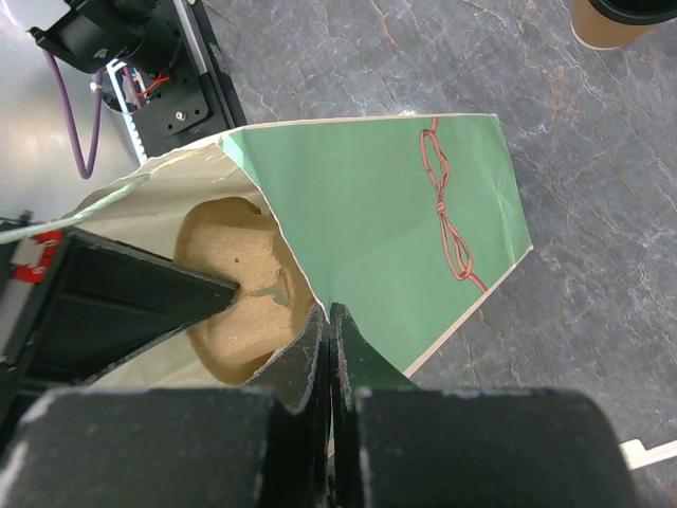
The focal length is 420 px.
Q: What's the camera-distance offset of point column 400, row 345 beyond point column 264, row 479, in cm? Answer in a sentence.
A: The depth of point column 400, row 345 exceeds that of point column 264, row 479 by 14 cm.
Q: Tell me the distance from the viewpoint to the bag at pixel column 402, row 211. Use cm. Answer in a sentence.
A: The bag at pixel column 402, row 211 appears at a camera distance of 19 cm.
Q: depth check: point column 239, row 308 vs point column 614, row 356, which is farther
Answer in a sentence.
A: Measured from the camera, the farther of point column 239, row 308 and point column 614, row 356 is point column 614, row 356.
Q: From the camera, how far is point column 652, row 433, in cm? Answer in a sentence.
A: Seen from the camera, point column 652, row 433 lies at a depth of 39 cm.
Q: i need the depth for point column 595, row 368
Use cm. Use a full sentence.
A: The distance between the camera and point column 595, row 368 comes out to 40 cm.
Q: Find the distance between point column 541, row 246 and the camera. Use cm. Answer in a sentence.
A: Measured from the camera, point column 541, row 246 is 41 cm away.
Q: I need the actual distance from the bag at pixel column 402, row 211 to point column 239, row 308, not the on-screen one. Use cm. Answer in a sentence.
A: The real-world distance between the bag at pixel column 402, row 211 and point column 239, row 308 is approximately 10 cm.
